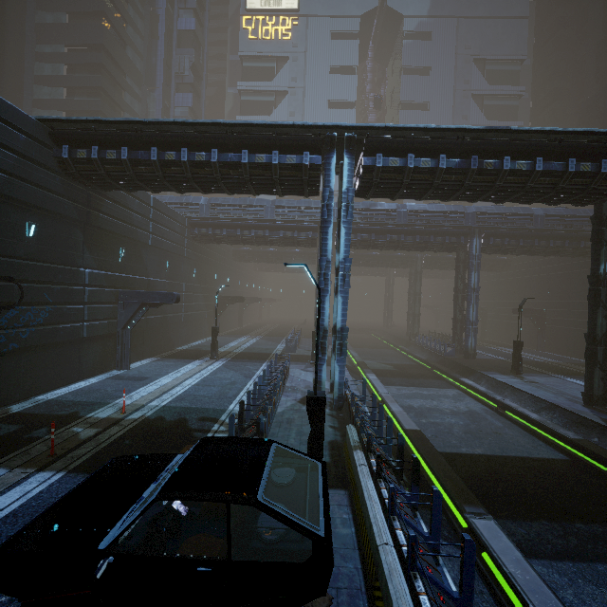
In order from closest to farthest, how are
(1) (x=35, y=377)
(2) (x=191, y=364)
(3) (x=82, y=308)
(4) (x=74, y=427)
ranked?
(4) (x=74, y=427)
(1) (x=35, y=377)
(3) (x=82, y=308)
(2) (x=191, y=364)

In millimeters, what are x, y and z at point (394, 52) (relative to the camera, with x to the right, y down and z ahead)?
(17505, -48483, 58656)

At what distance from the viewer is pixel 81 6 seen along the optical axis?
37125 mm

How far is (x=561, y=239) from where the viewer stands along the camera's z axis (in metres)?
27.5

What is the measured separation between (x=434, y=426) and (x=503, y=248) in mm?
20798

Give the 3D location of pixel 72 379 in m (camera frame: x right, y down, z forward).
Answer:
(-11.86, 3.92, 15.59)

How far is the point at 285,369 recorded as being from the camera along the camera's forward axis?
1745cm

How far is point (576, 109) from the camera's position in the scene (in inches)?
2003

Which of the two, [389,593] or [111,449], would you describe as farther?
[111,449]

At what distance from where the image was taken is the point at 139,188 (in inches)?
609

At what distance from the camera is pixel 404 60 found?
52438mm

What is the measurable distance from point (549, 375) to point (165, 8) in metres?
67.8

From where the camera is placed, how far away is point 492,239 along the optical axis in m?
27.5

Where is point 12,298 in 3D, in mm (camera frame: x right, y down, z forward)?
(-11591, -208, 12102)

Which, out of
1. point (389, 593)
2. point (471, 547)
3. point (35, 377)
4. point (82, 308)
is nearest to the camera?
point (389, 593)

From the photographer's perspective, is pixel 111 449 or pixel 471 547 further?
pixel 111 449

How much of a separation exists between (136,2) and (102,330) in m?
53.1

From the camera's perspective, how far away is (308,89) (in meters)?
53.1

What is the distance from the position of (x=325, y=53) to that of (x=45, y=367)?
62762 mm

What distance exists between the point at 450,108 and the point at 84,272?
199 ft

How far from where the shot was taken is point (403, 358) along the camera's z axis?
108ft

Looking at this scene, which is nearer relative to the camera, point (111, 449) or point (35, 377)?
point (111, 449)

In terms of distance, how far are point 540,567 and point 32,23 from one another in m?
63.2
